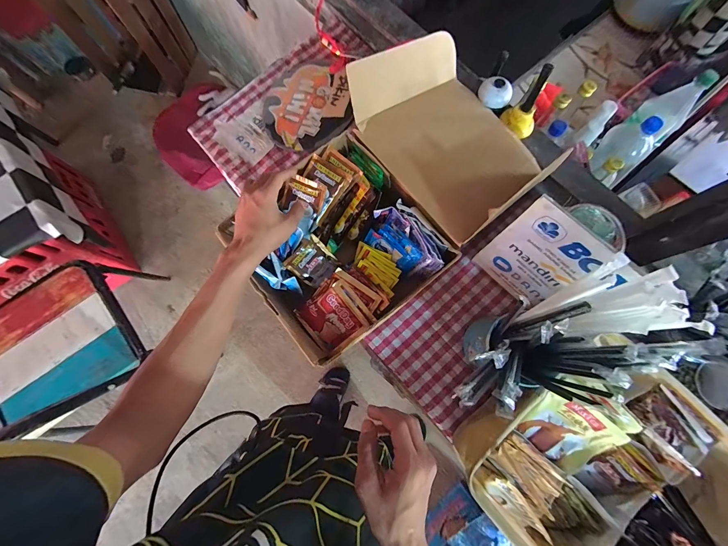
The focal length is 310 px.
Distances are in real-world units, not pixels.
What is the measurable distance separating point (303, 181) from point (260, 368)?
3.644 ft

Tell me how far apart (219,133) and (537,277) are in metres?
0.637

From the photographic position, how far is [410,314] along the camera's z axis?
520 mm

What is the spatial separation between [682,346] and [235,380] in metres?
1.423

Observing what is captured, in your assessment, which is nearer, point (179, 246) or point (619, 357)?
point (619, 357)

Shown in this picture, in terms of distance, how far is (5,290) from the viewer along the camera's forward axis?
41.93 inches

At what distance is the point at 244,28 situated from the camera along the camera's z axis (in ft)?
3.546

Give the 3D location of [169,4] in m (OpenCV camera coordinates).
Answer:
(-0.989, -1.369, 1.565)

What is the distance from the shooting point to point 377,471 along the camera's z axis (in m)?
0.299

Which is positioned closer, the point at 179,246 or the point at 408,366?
the point at 408,366

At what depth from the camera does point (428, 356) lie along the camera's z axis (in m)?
0.509

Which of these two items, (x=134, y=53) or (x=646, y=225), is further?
(x=134, y=53)

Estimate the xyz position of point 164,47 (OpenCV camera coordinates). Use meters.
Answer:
(-1.108, -1.253, 1.707)

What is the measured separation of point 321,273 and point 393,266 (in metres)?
0.124

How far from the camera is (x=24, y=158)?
1039mm

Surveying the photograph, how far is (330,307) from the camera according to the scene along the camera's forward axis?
0.469m

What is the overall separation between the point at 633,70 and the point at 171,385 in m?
1.516

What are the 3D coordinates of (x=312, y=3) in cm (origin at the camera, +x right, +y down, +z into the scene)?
(-11.9, -62.2, 70.8)

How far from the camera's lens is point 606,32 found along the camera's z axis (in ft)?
3.480

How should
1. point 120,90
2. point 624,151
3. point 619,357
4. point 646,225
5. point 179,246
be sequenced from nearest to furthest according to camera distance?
point 619,357 < point 646,225 < point 624,151 < point 179,246 < point 120,90

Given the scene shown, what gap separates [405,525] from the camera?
283 mm

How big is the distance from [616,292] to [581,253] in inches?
2.78

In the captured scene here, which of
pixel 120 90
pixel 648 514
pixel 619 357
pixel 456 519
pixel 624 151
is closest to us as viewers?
pixel 619 357
